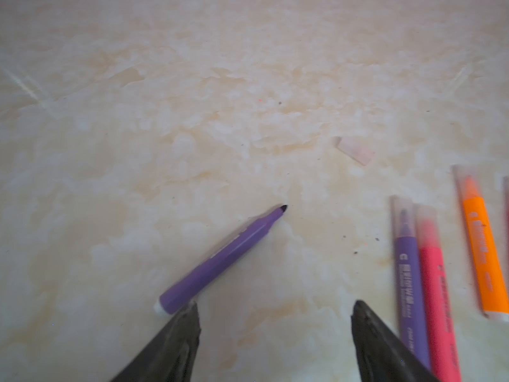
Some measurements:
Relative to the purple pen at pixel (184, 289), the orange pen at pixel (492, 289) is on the right in the image.
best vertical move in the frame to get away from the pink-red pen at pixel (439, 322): up
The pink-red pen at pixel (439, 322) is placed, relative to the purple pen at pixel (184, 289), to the right in this shot.
